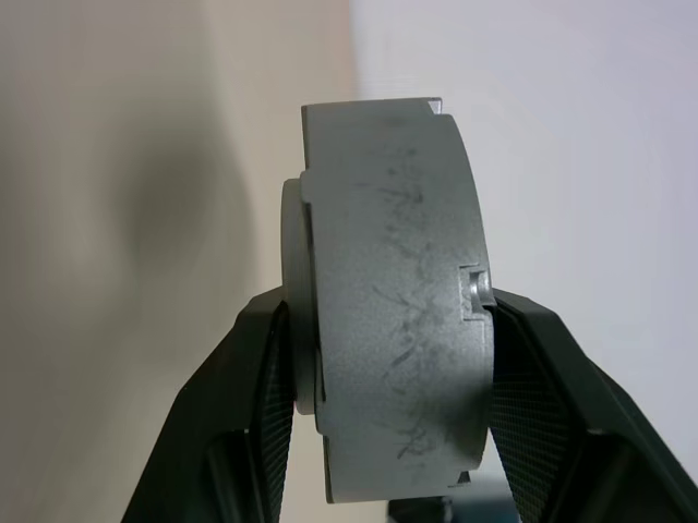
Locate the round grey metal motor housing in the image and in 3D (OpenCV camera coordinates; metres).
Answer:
(394, 306), at (0.008, 0.007, 0.071)

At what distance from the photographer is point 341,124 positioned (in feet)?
0.289

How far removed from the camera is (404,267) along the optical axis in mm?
72

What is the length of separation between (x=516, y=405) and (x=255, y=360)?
46 millimetres

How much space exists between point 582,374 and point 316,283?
4.3 centimetres

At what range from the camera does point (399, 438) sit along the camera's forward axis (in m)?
0.076

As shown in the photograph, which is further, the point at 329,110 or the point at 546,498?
the point at 329,110

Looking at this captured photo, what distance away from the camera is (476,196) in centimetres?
7.9

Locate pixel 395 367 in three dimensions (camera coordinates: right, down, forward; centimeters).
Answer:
(0.8, 1.7, 7.1)

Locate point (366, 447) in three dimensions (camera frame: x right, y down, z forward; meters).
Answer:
(0.003, 0.032, 0.076)

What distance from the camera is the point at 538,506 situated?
0.070m

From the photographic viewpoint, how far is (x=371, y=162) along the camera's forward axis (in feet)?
0.266

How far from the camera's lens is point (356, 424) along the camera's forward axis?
0.241 ft

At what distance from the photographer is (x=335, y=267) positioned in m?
0.072

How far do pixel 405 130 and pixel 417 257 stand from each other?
0.030 metres
